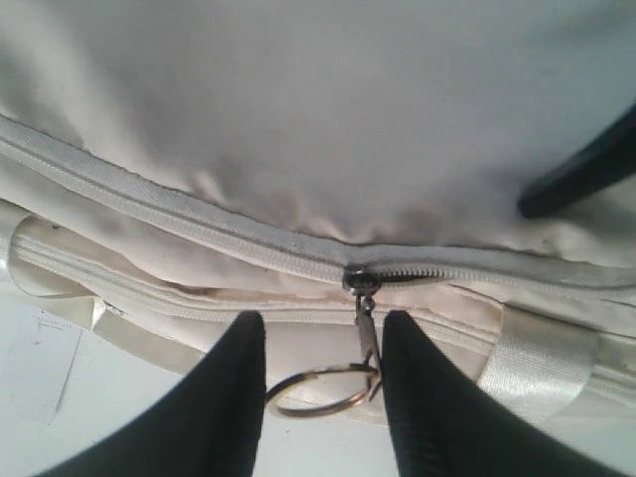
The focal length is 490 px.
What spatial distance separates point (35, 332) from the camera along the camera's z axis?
0.366 metres

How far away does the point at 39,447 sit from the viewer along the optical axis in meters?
0.355

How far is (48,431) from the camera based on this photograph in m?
0.356

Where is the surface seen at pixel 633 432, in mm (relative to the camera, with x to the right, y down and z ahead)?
(212, 144, 329)

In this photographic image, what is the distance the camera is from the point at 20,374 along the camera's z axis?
1.189 ft

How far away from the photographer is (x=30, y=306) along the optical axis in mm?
370

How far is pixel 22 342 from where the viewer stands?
1.199 feet

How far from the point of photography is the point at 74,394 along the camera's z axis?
35.9cm

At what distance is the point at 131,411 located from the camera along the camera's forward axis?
356 mm

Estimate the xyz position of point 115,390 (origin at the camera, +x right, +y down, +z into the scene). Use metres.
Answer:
(-0.146, 0.126, 0.358)

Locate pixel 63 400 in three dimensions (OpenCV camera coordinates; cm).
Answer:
(-18.4, 13.4, 35.9)

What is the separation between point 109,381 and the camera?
359 mm
